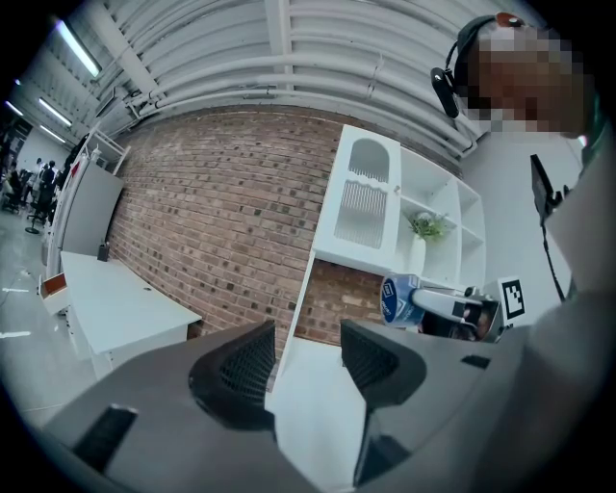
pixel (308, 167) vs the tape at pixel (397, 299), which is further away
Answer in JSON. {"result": "pixel (308, 167)"}
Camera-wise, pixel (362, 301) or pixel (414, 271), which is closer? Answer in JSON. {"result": "pixel (414, 271)"}
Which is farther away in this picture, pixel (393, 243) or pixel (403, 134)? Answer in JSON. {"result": "pixel (403, 134)"}
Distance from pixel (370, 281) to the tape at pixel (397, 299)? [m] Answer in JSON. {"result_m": 0.678}
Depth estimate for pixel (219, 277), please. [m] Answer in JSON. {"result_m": 0.833}
